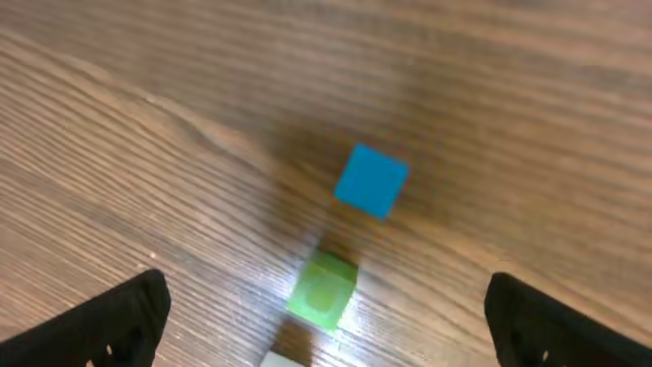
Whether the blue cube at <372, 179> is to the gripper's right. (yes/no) Yes
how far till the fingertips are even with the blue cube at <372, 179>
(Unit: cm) 6.0 cm in the pointing direction.
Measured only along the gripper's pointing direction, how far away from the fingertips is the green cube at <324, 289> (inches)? About 1.5 in along the axis.
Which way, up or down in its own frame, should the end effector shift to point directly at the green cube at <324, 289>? It's down.
